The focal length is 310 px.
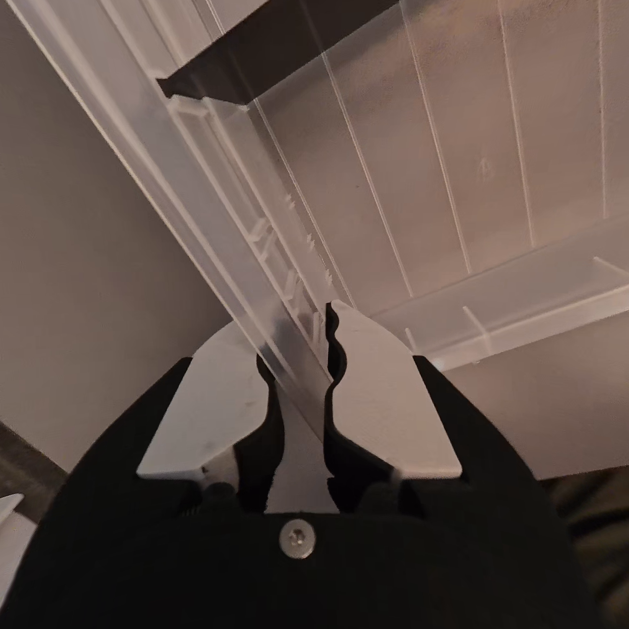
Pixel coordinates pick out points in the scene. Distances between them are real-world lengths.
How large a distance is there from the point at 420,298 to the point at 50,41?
18.0 cm

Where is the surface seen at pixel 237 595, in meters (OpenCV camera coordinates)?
(-0.011, 0.040, 0.042)

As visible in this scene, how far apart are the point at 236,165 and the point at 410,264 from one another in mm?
111

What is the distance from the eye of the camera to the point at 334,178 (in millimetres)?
161

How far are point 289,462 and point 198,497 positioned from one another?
0.764 feet

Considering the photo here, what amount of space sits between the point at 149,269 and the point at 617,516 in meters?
0.471

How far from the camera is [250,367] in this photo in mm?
89

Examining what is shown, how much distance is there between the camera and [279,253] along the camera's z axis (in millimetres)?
128

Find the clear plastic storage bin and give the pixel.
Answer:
[186,179]

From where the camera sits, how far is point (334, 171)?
6.26 inches

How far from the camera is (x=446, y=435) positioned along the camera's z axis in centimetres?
7.1

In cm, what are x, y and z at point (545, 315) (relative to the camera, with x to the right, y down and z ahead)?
(10.9, 0.1, 14.8)

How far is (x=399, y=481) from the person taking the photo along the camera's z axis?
0.203 ft

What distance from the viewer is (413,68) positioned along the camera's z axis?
0.139 meters

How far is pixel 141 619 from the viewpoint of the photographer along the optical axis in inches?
1.57

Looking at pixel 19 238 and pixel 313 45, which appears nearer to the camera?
pixel 313 45

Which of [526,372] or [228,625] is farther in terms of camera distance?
[526,372]

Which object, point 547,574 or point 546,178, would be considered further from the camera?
point 546,178
